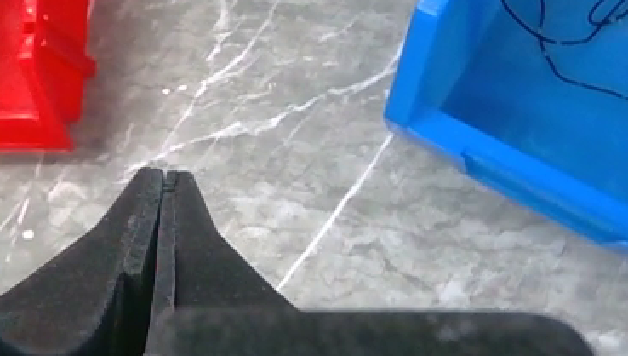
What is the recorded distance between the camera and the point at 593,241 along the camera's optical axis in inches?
14.15

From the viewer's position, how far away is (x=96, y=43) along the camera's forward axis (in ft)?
1.481

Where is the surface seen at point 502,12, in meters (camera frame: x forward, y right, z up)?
(0.406, 0.099, 0.088)

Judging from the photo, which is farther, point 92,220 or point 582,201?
point 92,220

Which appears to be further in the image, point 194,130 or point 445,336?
point 194,130

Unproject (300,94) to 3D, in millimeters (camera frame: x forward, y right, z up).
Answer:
(423, -9, 48)

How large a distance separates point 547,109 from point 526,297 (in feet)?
0.307

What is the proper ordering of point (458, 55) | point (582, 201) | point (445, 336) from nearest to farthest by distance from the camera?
1. point (445, 336)
2. point (582, 201)
3. point (458, 55)

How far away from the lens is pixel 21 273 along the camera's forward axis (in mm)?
433

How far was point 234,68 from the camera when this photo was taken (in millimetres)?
433

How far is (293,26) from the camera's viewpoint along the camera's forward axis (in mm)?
430

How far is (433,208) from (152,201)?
0.964ft

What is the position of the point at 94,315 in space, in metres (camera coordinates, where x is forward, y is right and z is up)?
(0.075, -0.023, -0.014)

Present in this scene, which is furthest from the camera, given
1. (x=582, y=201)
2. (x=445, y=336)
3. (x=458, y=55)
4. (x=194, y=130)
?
(x=194, y=130)

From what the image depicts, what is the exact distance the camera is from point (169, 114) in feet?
1.426

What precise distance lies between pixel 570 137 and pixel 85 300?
1.143ft

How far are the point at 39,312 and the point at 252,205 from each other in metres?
0.342

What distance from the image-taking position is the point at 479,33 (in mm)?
392

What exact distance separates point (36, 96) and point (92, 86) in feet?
0.215

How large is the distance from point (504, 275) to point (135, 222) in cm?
30.8

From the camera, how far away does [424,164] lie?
1.329 feet

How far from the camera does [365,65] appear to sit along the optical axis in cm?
41.9

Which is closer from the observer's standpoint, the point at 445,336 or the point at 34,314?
the point at 445,336
